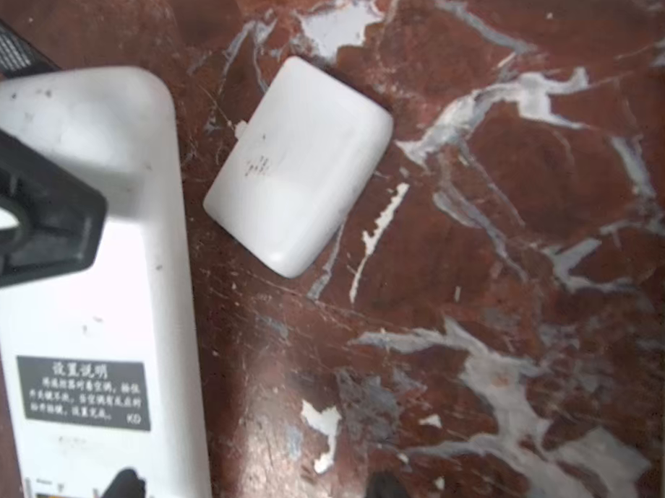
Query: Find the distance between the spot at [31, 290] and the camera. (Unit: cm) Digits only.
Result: 11.0
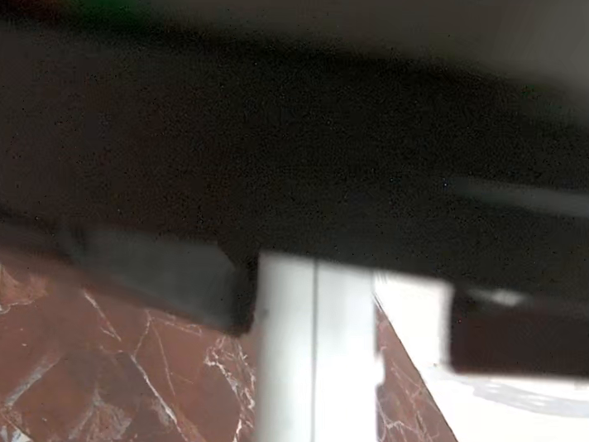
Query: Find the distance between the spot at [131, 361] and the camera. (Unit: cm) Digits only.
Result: 30.3
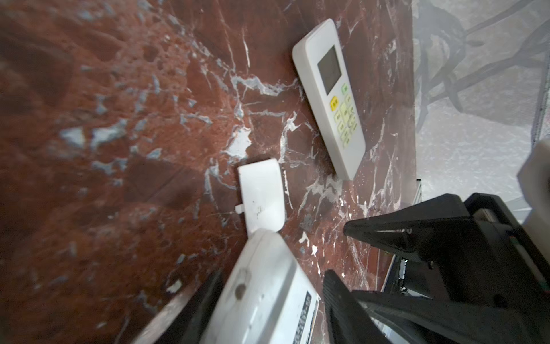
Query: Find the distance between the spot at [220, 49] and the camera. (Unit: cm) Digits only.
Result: 10.7
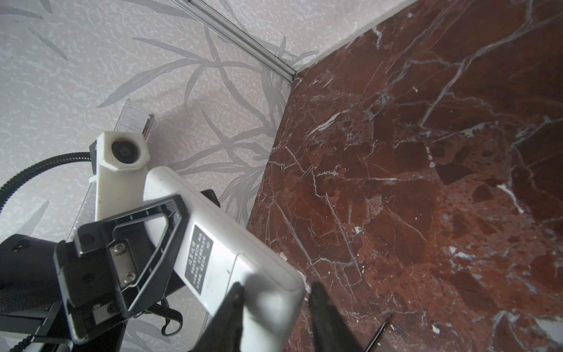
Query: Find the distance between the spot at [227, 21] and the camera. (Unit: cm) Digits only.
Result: 57.4
